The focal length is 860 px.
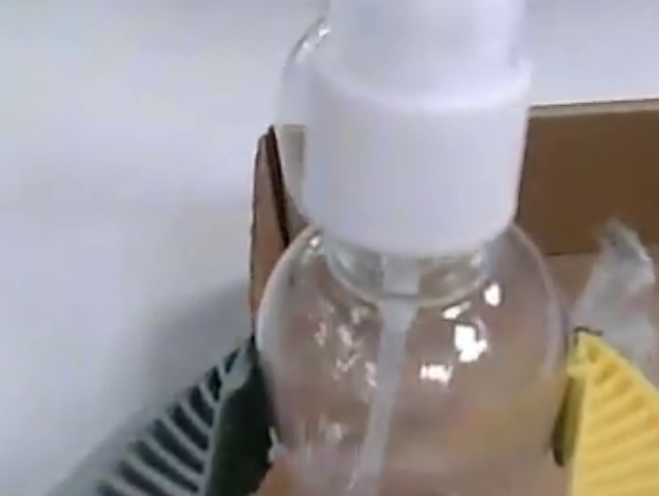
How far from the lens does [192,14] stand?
31.7 centimetres

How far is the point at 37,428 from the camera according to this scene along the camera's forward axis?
20.8cm

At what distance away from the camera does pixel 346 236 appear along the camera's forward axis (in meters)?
0.107

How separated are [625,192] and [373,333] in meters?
0.135

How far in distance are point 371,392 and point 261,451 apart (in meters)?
0.017

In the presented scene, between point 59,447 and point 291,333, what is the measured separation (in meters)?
0.107

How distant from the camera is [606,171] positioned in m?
0.219

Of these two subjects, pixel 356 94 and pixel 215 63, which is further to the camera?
pixel 215 63

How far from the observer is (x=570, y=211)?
0.231 meters

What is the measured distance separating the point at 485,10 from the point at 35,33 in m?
0.259

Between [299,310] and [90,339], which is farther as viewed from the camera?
[90,339]

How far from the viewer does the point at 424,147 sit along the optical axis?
0.096 meters

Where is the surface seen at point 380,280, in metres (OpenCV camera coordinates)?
(0.007, 0.004, 0.112)

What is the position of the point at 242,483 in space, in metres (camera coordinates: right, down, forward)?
(-0.011, 0.029, 0.106)

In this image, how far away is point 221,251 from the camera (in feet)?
0.796

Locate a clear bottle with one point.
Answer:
[405, 331]

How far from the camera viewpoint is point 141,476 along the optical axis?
100 mm
